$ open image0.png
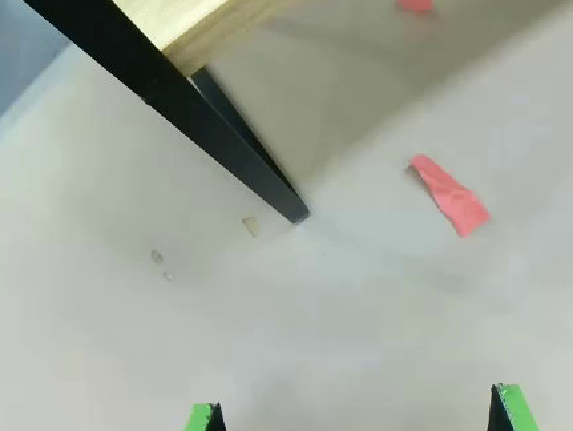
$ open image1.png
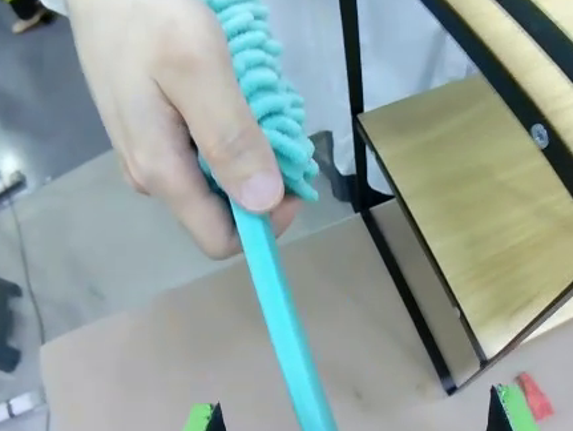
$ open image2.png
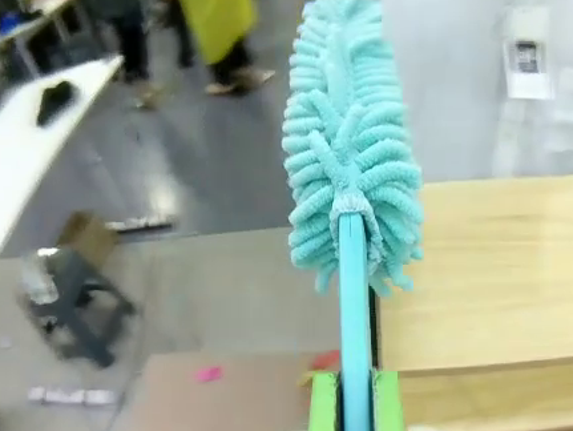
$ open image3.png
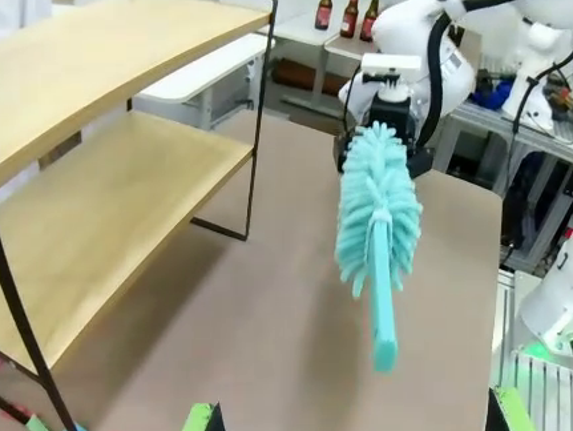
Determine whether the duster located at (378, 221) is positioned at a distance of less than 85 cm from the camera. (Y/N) Y
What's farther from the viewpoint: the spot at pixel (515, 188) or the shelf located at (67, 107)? The spot at pixel (515, 188) is the farther one.
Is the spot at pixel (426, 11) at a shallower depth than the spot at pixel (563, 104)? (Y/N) Y
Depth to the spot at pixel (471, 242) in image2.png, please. 39.9 cm from the camera.
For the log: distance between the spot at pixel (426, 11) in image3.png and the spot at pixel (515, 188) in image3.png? My estimate is 173.2 cm.
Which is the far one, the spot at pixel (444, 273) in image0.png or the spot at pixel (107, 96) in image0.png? My answer is the spot at pixel (107, 96) in image0.png.
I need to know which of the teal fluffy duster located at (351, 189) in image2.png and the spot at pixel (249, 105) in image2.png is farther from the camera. The spot at pixel (249, 105) in image2.png sits farther back.
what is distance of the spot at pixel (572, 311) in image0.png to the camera The spot at pixel (572, 311) in image0.png sits about 20.8 cm away.
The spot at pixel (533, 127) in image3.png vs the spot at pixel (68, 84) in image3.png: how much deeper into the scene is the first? It's 139.6 cm deeper.
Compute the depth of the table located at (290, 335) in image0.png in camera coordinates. Approximately 24.3 cm.
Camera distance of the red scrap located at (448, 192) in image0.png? Close to 23.8 cm.
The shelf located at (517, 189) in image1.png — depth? Somewhere near 30.3 cm.
